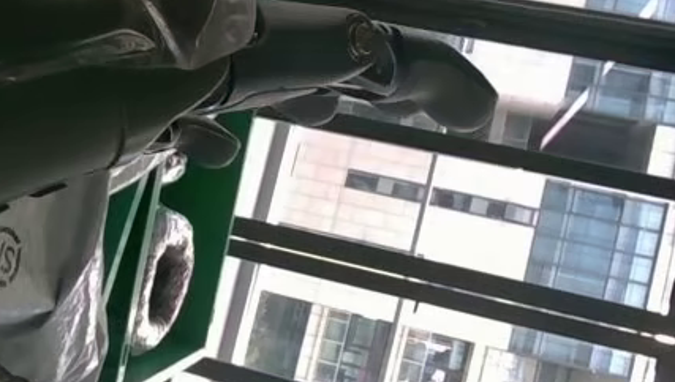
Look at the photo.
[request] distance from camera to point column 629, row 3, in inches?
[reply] 113.6 inches
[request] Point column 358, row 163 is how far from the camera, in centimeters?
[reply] 292.9 centimeters
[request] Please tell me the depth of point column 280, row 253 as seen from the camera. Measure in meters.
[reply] 2.890 meters
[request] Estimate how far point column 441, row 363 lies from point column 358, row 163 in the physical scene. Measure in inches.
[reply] 35.1 inches
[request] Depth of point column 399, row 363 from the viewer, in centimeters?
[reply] 271.6 centimeters
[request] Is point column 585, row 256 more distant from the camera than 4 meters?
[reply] no
